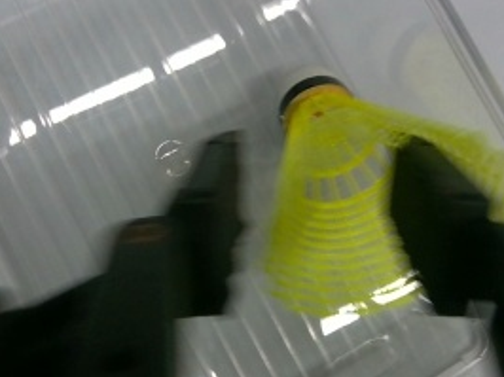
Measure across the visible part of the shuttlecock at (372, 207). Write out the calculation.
Real size ≈ 8.6 cm
Opposite edges: (329, 316), (410, 116)
Size in pixels = √((410 − 329)² + (316 − 116)²) = 216 px
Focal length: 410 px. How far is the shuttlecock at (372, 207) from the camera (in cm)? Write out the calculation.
Depth = focal length × real size ÷ size in pixels = 410 × 8.6 ÷ 216 = 16.3 cm
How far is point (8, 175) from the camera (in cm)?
15.8
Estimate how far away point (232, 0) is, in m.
0.166
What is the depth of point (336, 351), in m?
0.161
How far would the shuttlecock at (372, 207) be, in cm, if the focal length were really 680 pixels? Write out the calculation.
Depth = focal length × real size ÷ size in pixels = 680 × 8.6 ÷ 216 = 27.1 cm
